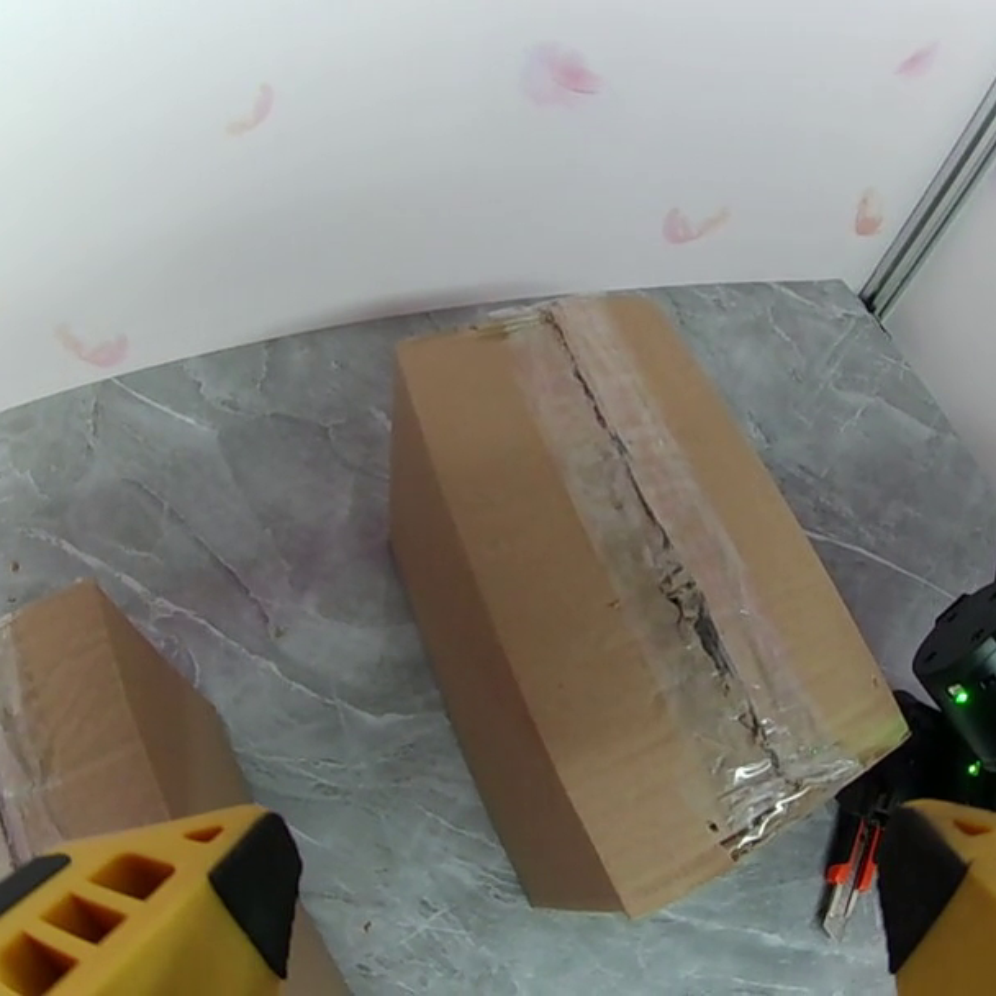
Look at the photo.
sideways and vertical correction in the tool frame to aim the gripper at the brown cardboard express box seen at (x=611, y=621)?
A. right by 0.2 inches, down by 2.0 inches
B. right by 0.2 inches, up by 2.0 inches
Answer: A
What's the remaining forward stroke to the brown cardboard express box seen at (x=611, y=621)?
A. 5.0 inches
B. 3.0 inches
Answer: A
